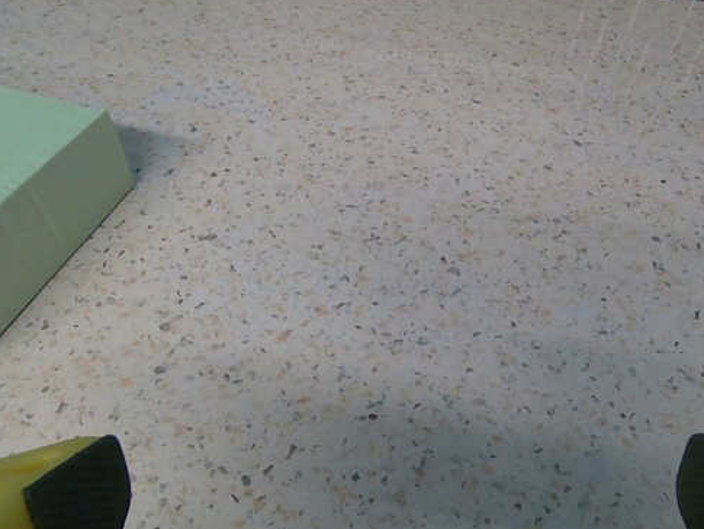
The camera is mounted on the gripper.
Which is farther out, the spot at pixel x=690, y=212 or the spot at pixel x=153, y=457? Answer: Of the pair the spot at pixel x=690, y=212 and the spot at pixel x=153, y=457, the one farther out is the spot at pixel x=690, y=212.
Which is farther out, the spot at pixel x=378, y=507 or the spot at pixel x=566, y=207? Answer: Of the pair the spot at pixel x=378, y=507 and the spot at pixel x=566, y=207, the one farther out is the spot at pixel x=566, y=207.
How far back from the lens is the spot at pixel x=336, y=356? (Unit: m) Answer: The spot at pixel x=336, y=356 appears at a camera distance of 0.202 metres.
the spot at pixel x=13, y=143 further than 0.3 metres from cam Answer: no
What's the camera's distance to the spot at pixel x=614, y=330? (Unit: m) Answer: Relative to the camera, the spot at pixel x=614, y=330 sits at a depth of 0.205 metres.
